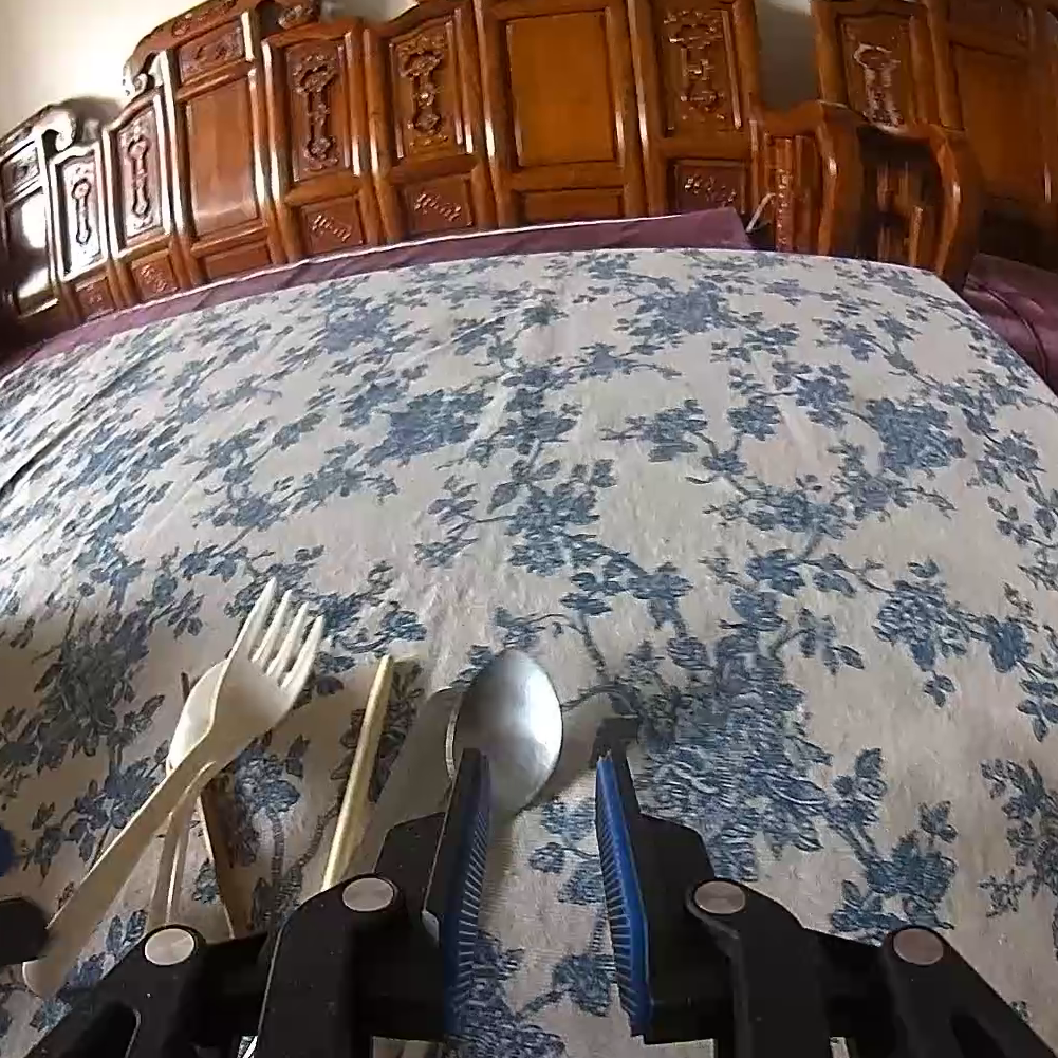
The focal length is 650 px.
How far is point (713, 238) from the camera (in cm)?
81.2
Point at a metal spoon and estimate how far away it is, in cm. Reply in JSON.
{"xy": [506, 717], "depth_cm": 16.6}
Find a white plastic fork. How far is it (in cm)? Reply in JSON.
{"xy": [248, 692], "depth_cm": 17.4}
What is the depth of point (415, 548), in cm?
23.5
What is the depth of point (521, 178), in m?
0.95
